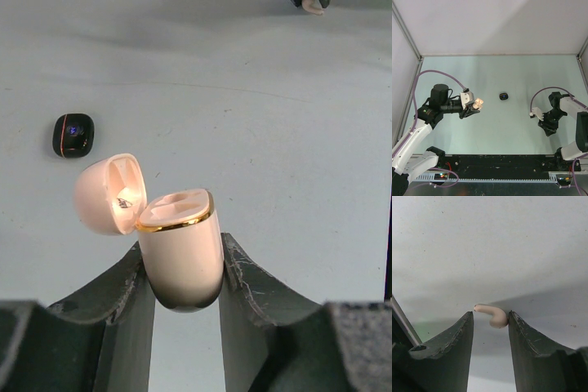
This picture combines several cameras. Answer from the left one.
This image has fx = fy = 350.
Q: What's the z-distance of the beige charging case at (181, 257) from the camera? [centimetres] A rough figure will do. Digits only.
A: 9
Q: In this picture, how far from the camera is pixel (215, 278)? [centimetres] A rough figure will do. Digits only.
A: 10
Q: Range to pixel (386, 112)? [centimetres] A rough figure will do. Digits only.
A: 39
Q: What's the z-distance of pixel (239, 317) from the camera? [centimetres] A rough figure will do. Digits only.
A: 8
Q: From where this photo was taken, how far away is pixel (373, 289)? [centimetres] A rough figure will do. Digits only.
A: 33
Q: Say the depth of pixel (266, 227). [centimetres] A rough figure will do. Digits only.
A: 36
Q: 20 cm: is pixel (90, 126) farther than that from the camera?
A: yes
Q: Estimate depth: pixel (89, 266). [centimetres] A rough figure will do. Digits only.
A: 36
